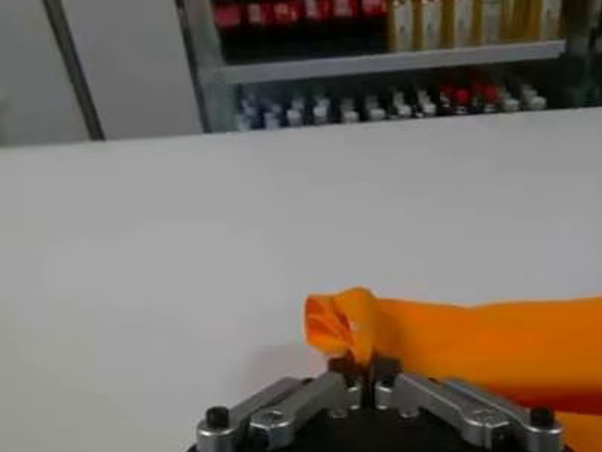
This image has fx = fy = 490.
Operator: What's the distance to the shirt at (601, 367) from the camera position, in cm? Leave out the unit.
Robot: 24.1
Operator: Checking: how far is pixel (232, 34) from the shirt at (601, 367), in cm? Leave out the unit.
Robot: 119.4
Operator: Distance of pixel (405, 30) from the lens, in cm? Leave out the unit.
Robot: 120.7
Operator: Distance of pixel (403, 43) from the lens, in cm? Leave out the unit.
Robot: 122.1
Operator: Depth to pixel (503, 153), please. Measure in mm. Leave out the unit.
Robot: 494
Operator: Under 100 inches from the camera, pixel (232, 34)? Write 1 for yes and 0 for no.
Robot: 1
